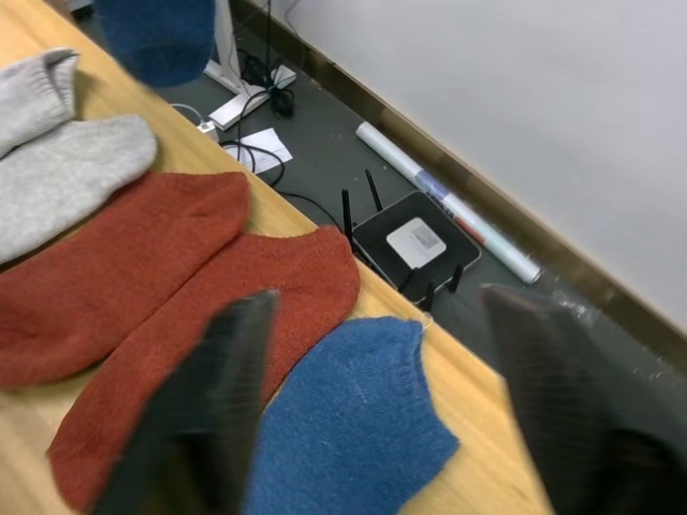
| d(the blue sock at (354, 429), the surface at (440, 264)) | 81.0 centimetres |
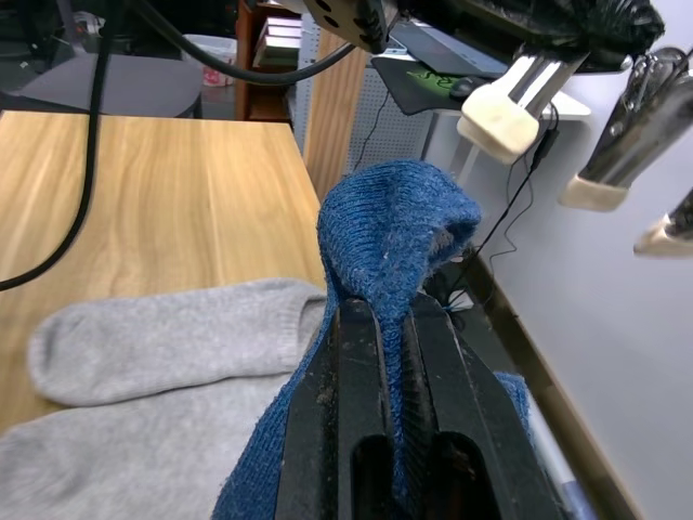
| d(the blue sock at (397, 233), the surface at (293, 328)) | 19.0 centimetres |
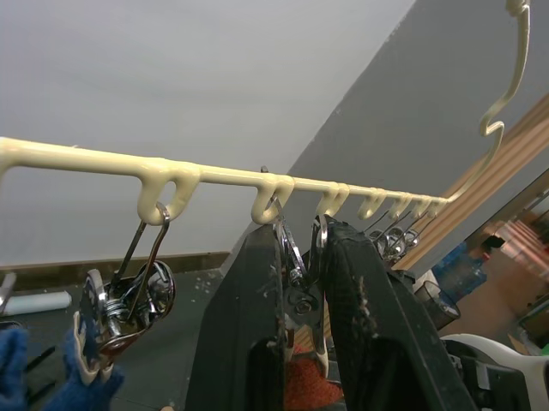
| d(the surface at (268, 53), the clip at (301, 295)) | 76.2 centimetres |
